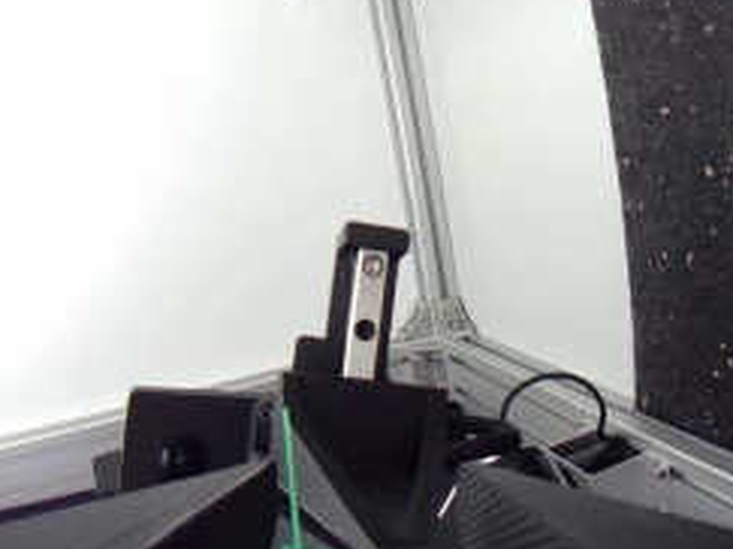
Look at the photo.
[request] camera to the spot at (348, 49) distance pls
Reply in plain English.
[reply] Seen from the camera, the spot at (348, 49) lies at a depth of 31.6 in.
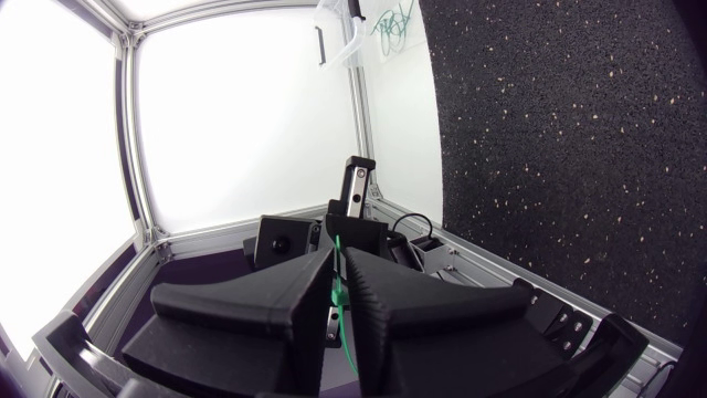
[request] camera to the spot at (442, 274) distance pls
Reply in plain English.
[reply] Seen from the camera, the spot at (442, 274) lies at a depth of 21.1 in.
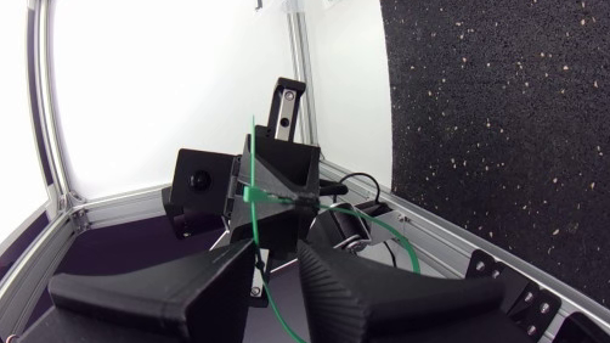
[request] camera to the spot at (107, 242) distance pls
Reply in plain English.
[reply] Seen from the camera, the spot at (107, 242) lies at a depth of 88.4 in.
